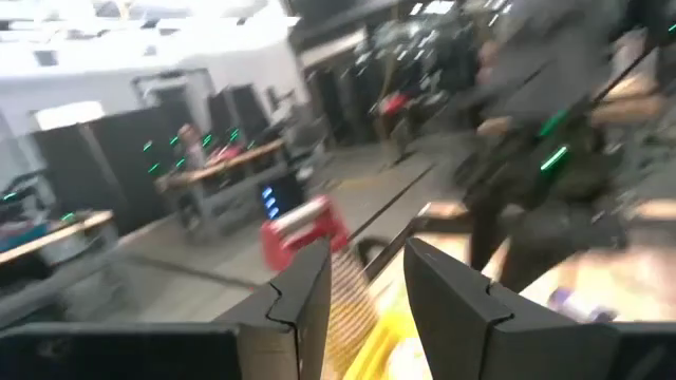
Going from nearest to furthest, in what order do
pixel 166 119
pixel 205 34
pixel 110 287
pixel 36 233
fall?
pixel 36 233 < pixel 110 287 < pixel 166 119 < pixel 205 34

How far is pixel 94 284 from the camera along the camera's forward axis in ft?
10.20

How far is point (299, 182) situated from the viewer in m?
4.05

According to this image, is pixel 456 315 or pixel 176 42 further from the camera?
pixel 176 42

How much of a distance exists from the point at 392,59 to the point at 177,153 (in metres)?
3.14

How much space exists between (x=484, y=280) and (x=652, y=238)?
0.76 metres

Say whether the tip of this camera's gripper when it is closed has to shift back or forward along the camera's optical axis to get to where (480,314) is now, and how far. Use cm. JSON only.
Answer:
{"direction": "back", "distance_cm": 4.8}

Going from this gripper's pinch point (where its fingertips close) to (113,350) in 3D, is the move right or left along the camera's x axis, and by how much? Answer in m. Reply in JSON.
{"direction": "left", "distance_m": 0.034}

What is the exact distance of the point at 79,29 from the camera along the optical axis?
3.41m

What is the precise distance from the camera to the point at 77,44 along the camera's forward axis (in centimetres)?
340.1

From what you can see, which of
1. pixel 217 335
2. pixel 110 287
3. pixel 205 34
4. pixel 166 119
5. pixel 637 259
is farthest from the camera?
pixel 205 34

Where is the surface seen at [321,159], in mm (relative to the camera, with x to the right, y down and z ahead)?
(-298, -536, 5463)

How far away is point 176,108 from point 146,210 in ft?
4.05

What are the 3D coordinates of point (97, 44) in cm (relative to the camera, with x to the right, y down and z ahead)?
(-253.3, -155.4, 353.0)

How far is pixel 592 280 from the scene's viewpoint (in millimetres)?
573

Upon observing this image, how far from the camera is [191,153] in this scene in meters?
3.51

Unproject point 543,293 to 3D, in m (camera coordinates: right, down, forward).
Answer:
(0.342, 0.169, 0.572)

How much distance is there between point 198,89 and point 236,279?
2602mm

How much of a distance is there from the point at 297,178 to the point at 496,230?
3.75 m

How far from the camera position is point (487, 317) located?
6.0 centimetres

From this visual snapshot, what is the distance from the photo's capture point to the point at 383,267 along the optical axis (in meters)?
0.78

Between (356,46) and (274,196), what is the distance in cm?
266.6

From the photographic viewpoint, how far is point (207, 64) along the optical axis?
4312 mm

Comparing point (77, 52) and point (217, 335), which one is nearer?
point (217, 335)

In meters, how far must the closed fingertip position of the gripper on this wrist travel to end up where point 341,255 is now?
0.38

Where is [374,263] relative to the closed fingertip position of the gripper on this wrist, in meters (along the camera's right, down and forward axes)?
(0.068, 0.141, 0.678)

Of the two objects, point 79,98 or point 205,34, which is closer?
point 79,98
